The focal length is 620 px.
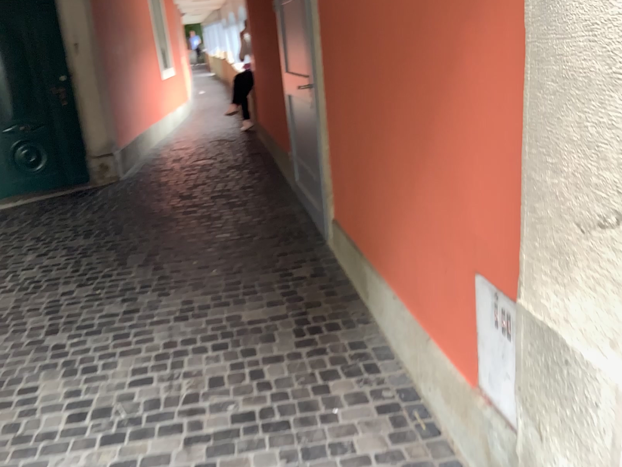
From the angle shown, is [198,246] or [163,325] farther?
[198,246]

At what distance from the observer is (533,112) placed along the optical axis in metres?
1.30

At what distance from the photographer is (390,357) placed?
2.77m

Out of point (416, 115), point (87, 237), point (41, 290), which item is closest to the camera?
point (416, 115)

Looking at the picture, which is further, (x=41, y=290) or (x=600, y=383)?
(x=41, y=290)

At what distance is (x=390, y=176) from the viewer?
248cm

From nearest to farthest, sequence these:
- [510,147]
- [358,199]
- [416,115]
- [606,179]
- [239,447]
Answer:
[606,179], [510,147], [416,115], [239,447], [358,199]

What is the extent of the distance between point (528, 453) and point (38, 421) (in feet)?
6.38

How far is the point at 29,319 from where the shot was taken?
3.47 meters

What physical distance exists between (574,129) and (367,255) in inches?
72.1

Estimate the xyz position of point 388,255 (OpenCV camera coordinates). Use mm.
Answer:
(327, 93, 2657)

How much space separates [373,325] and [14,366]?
1.76m

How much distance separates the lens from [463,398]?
200cm

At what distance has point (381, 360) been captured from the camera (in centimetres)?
276

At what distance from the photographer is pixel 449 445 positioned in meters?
2.18

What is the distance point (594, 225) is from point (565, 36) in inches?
13.8

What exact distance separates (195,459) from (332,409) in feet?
1.86

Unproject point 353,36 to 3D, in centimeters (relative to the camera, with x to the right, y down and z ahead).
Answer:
(18, -84, 270)

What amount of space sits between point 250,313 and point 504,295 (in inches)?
74.9

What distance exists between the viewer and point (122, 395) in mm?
2659

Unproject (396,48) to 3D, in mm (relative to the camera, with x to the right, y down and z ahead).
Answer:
(295, -639, 2183)

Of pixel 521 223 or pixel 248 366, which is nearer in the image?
pixel 521 223

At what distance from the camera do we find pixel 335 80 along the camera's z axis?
3115mm
